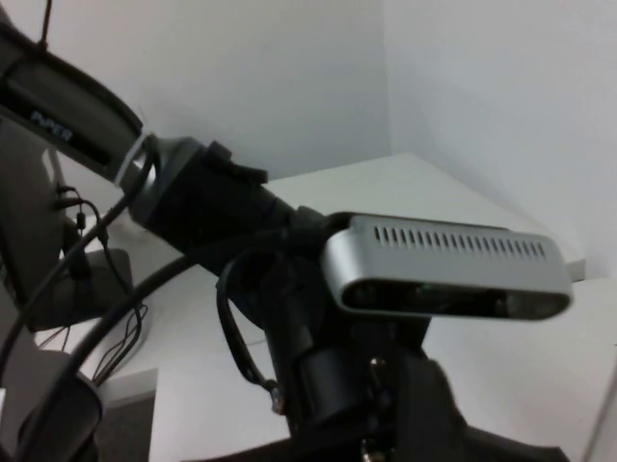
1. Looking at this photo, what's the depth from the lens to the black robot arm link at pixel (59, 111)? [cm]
30.4
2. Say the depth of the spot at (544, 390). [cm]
56.1
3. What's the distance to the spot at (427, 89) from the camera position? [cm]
101.8
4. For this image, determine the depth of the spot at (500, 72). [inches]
31.2
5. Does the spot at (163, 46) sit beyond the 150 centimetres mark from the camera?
No
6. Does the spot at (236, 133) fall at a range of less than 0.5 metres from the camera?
No
